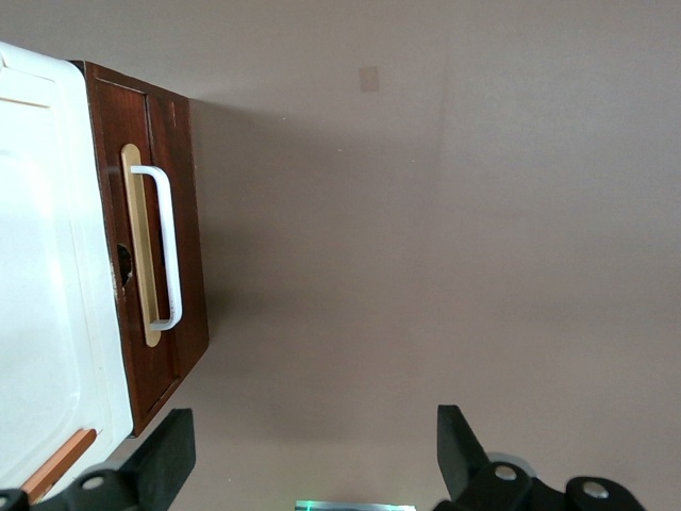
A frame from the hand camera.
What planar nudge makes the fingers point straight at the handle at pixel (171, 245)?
Go 6.3 inches left and 1.0 inches up.
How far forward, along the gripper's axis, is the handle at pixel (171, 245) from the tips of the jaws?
The handle at pixel (171, 245): 10.3 inches.
